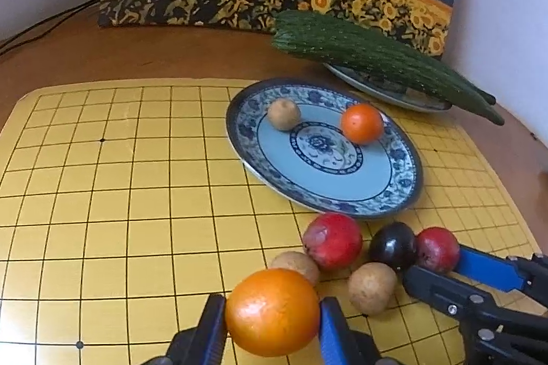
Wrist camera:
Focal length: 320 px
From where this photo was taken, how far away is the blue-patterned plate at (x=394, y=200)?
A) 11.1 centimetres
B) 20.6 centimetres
B
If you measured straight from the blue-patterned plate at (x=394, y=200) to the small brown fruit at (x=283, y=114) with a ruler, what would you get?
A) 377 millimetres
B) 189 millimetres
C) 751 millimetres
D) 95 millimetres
D
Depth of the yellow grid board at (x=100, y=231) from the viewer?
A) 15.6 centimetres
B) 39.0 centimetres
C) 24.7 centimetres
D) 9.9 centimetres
A
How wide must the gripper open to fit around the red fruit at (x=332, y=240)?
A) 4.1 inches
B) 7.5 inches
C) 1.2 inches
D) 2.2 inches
C
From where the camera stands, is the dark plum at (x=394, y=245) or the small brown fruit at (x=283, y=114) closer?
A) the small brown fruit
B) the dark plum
B
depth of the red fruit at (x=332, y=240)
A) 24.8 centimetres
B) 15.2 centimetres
B
